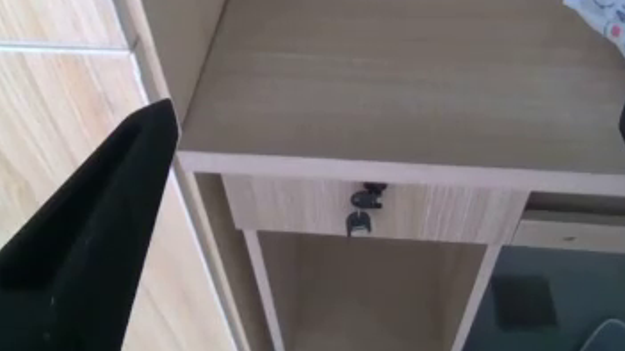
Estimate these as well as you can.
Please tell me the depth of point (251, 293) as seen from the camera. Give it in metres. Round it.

0.79m

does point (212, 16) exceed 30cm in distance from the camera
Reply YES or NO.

YES

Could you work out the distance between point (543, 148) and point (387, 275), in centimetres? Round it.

57cm

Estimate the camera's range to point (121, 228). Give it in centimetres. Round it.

10cm

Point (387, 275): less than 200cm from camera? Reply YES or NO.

YES

